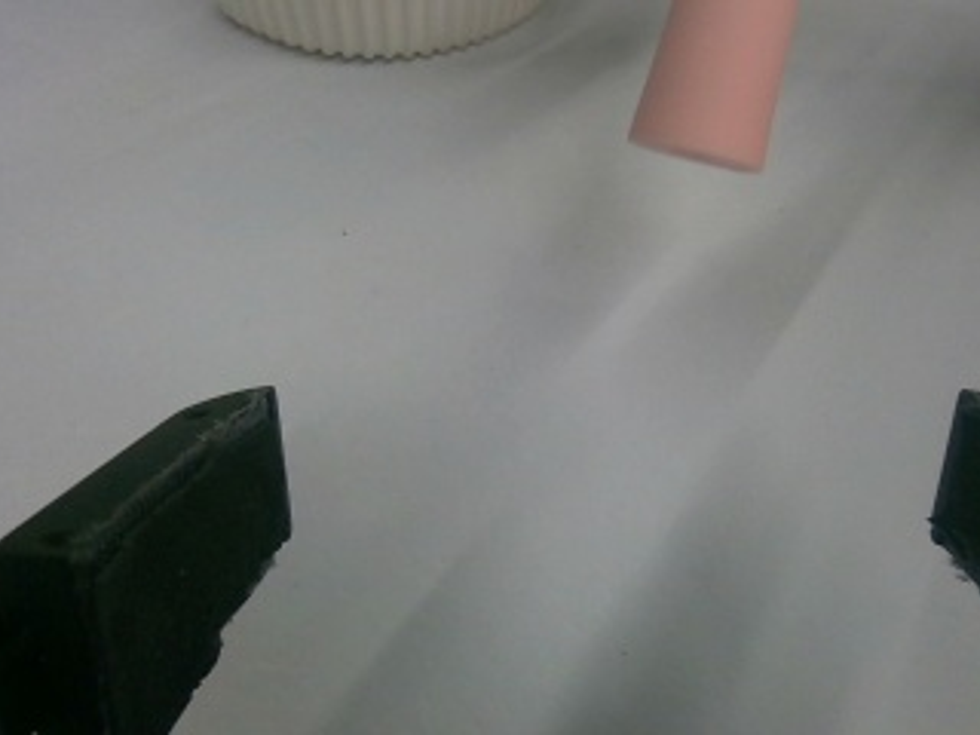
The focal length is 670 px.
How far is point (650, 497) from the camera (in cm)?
15.0
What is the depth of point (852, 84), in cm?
27.7
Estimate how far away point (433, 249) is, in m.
0.189
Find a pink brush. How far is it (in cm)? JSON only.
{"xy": [705, 105], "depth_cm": 13.8}
